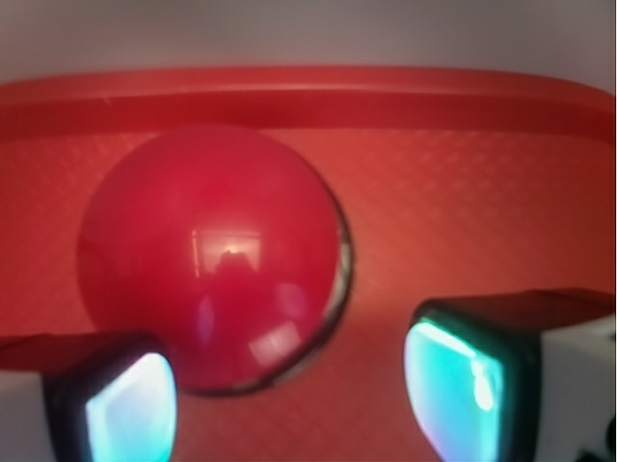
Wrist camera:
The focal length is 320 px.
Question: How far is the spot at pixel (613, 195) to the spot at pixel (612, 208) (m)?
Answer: 0.007 metres.

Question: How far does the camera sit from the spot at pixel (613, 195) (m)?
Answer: 0.134 metres.

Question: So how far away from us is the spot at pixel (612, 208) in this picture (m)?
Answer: 0.132 metres.

